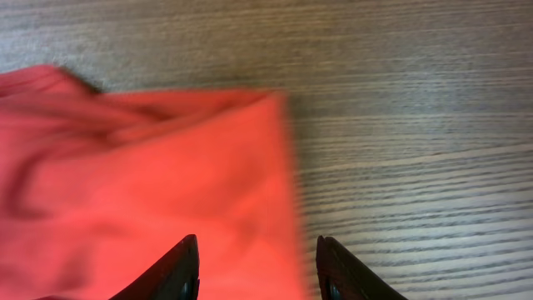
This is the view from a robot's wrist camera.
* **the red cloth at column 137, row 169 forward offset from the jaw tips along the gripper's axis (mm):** 65
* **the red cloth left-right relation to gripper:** left
